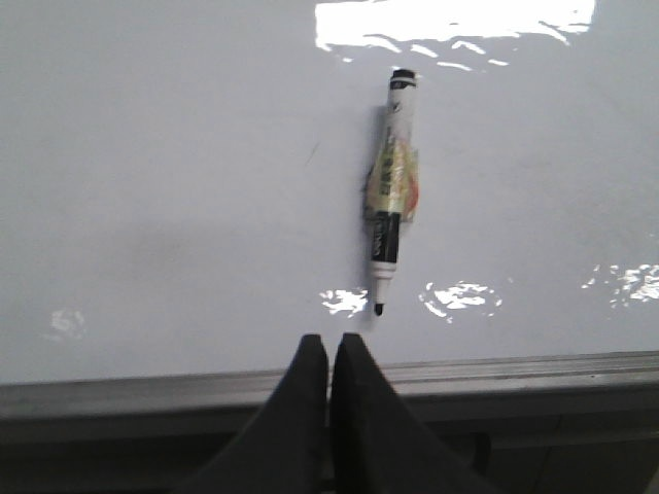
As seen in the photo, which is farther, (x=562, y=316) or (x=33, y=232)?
(x=562, y=316)

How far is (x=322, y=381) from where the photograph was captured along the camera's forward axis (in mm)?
91

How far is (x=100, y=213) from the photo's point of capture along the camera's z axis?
27.0 centimetres

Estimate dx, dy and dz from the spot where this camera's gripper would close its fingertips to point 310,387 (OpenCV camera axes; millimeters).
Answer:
(-3, -5, -28)

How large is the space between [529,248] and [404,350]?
0.096 metres

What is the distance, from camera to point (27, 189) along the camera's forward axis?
268mm

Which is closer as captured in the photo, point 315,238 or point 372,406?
point 372,406

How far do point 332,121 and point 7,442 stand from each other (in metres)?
0.239

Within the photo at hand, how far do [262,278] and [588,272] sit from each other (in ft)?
0.626

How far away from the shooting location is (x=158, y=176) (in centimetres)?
27.4

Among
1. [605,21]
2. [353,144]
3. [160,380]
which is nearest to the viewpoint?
[160,380]

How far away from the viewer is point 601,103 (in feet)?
1.008

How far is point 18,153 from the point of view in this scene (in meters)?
0.269

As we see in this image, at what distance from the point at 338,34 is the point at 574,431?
0.328m

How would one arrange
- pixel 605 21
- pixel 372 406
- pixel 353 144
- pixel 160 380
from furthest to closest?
pixel 605 21 → pixel 353 144 → pixel 160 380 → pixel 372 406

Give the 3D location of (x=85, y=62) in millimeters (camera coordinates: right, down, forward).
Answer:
(-132, -88, 276)

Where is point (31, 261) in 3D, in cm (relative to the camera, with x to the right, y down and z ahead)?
(-15.4, 1.8, 26.5)

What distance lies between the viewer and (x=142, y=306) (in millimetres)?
267

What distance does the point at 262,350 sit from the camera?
0.890ft

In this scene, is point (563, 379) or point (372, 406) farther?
point (563, 379)

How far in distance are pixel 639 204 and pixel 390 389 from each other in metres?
0.284

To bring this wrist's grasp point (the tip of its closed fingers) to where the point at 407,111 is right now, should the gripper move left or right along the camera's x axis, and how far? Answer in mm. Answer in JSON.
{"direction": "right", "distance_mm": 40}

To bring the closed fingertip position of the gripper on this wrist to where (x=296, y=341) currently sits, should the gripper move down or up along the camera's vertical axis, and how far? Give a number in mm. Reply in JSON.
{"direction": "down", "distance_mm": 29}

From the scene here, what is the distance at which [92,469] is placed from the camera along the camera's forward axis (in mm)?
278

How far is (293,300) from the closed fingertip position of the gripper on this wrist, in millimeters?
161

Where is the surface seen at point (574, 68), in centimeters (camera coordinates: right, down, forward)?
(14.5, -9.4, 30.5)

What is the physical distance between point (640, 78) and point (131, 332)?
0.329 meters
